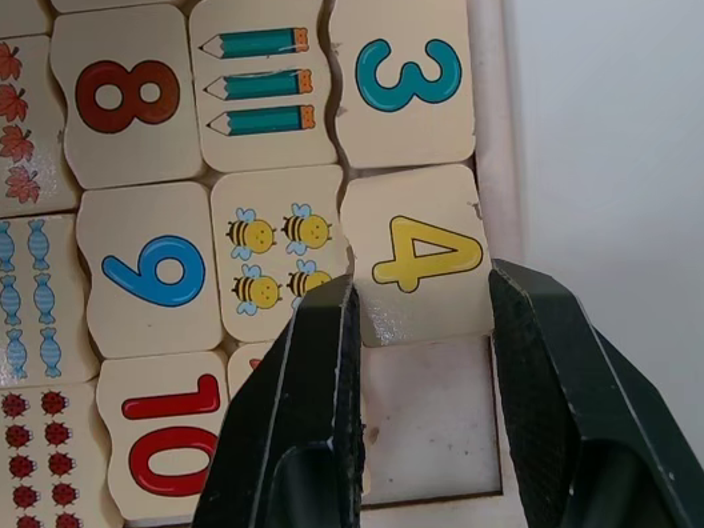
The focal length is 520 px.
The estimated depth of point (702, 228) from the camera is 4.2 in.
The estimated depth of point (386, 99) from the camera is 4.1 in.
The camera sees point (454, 23) at a depth of 4.0 in.
